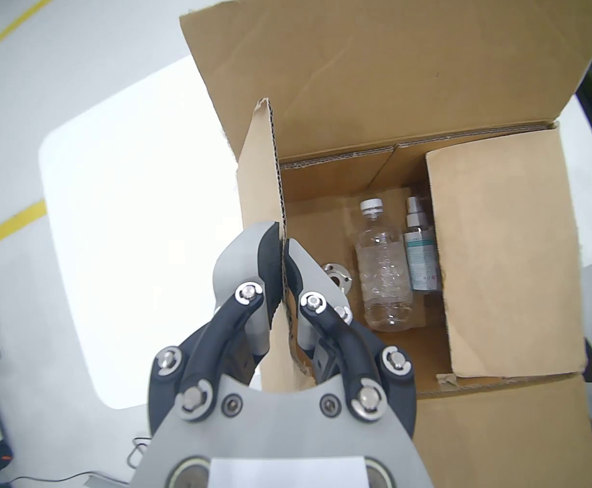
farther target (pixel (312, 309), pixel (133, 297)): Pixel (133, 297).
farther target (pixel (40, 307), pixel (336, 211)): Pixel (40, 307).
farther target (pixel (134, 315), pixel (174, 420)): Pixel (134, 315).
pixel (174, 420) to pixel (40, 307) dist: 595 mm.
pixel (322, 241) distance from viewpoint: 333 mm.
